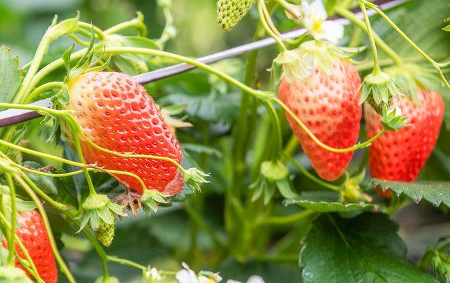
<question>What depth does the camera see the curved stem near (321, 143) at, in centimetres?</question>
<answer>Roughly 33.8 centimetres.</answer>
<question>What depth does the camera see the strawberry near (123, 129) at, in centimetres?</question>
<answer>Roughly 32.4 centimetres.</answer>
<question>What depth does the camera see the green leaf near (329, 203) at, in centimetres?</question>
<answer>Roughly 35.1 centimetres.</answer>
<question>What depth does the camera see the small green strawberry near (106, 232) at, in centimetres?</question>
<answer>Roughly 32.0 centimetres.</answer>
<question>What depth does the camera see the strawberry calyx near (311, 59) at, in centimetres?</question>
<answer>Roughly 34.5 centimetres.</answer>
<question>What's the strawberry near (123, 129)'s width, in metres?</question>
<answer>Roughly 0.030 metres.</answer>
